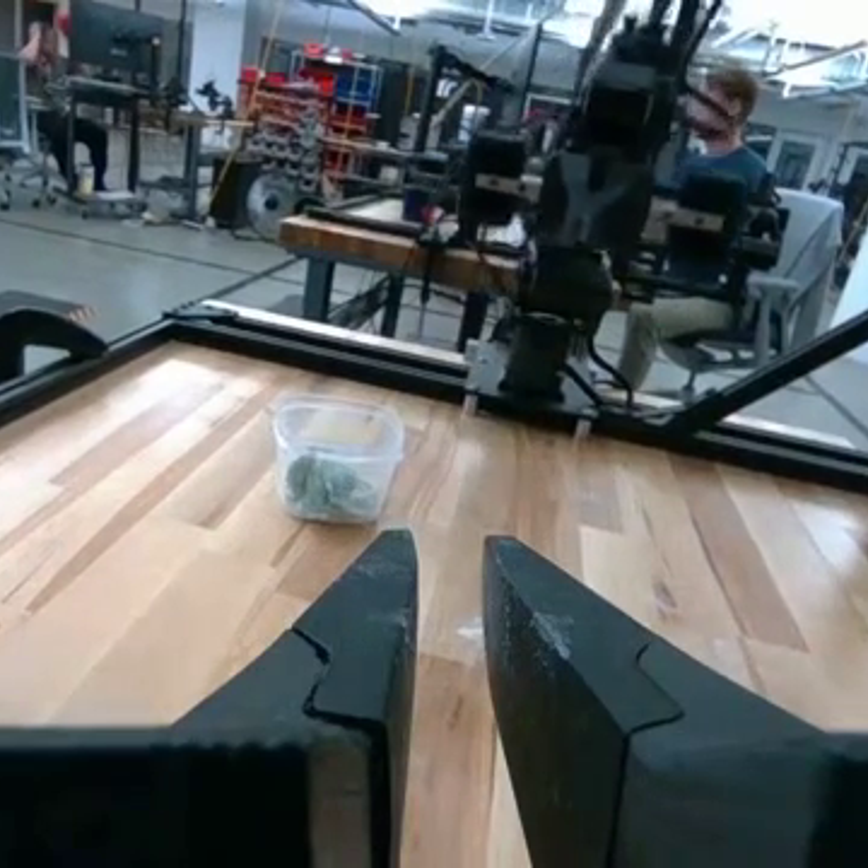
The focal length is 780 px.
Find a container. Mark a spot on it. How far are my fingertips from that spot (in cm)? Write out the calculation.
Where the fingertips would meet: pixel (459, 578), depth ~ 11.0 cm
Container: pixel (324, 471), depth ~ 48.9 cm
Forward = object depth - fingertip depth = 48.9 - 11.0 = 37.9 cm
Right of the fingertips ~ -4.9 cm
Down from the fingertips ~ -0.1 cm
Distance = sqrt(forward**2 + right**2 + down**2) = sqrt(37.9**2 + (-4.9)**2 + (-0.1)**2) = 38.2 cm
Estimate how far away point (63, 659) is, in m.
0.347
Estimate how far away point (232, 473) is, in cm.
54.3
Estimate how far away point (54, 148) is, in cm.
490.0
